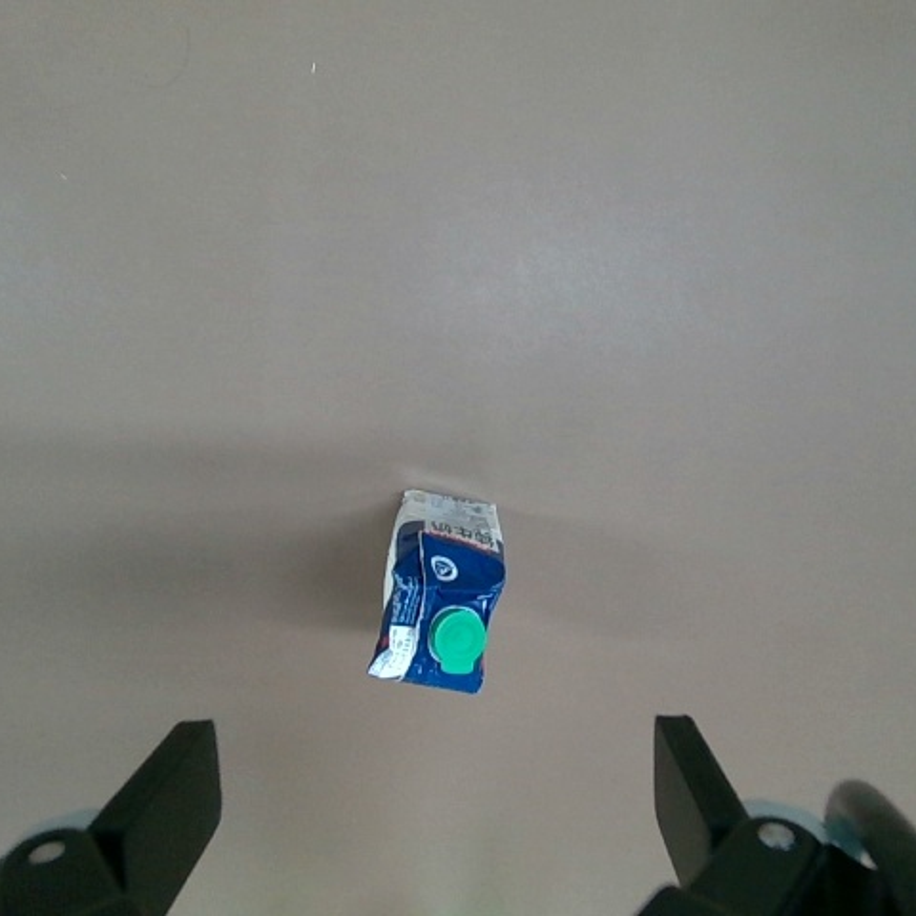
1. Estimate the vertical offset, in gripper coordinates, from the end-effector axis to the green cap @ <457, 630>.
Down by 6.4 cm.
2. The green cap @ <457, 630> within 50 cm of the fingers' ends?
Yes.
